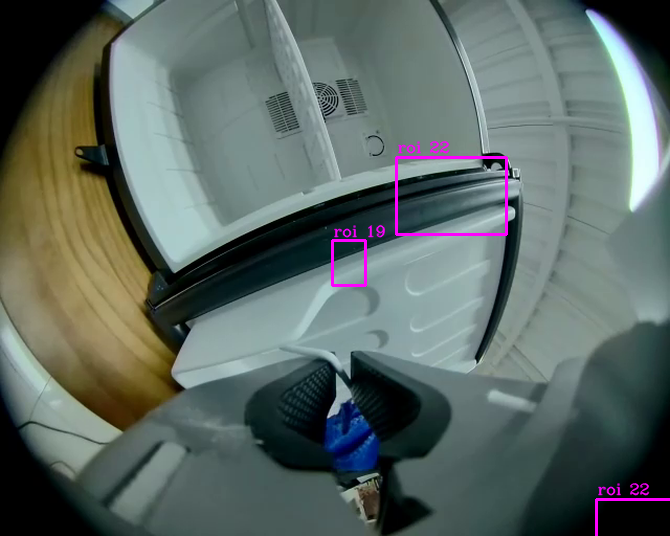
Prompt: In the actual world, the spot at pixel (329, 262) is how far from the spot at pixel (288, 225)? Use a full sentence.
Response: The actual distance between the spot at pixel (329, 262) and the spot at pixel (288, 225) is close to 0.040 m.

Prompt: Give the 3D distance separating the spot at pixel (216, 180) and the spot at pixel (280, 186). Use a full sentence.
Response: Measured in 3D, the distance from the spot at pixel (216, 180) to the spot at pixel (280, 186) is 0.140 m.

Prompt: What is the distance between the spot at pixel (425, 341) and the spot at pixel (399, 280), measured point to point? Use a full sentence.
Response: The distance separating the spot at pixel (425, 341) and the spot at pixel (399, 280) is roughly 0.131 m.

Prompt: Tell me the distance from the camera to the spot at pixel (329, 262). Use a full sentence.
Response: The camera is separated from the spot at pixel (329, 262) by 0.119 m.

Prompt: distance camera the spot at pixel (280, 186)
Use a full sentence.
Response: Measured from the camera, the spot at pixel (280, 186) is 0.296 m away.

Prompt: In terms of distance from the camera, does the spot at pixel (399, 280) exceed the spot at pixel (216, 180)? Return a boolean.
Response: false

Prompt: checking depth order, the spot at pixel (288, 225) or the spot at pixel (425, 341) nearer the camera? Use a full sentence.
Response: Between the spot at pixel (288, 225) and the spot at pixel (425, 341), the one closer to the camera is the spot at pixel (288, 225).

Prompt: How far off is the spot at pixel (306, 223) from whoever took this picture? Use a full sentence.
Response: Seen from the camera, the spot at pixel (306, 223) lies at a depth of 0.108 m.

